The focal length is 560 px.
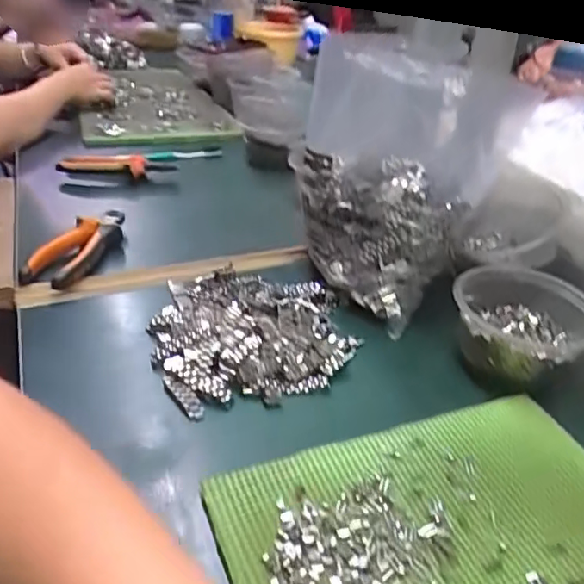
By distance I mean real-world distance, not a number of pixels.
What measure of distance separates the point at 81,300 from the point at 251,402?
21.6 centimetres

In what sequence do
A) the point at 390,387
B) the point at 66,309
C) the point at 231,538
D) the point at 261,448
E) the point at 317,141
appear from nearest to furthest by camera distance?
the point at 231,538 → the point at 261,448 → the point at 390,387 → the point at 66,309 → the point at 317,141

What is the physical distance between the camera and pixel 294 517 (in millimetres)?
326

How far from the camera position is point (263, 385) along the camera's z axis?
1.403 ft

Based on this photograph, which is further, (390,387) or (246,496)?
(390,387)

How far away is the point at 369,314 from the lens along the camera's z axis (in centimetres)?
52.2

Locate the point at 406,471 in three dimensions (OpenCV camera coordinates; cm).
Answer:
(7.5, 11.6, 36.3)

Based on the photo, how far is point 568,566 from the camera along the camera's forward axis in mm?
316

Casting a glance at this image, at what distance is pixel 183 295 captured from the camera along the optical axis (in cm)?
53.6

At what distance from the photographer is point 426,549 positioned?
317 mm

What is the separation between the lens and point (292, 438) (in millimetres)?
411

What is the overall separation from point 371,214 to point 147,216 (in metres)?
0.399

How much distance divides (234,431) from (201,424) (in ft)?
0.082

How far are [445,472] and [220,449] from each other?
0.152 m

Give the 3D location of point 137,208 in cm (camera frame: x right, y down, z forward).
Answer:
(-21.5, -11.7, 77.7)

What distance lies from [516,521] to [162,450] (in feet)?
0.751

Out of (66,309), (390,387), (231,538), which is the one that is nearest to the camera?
(231,538)

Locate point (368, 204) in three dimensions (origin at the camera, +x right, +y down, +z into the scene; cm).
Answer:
(6.9, -7.9, 50.4)

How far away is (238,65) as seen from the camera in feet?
4.639

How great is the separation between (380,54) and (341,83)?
0.044 metres

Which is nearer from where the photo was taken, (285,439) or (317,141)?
(285,439)

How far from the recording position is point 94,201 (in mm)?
765

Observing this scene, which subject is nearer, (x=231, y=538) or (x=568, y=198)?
(x=231, y=538)
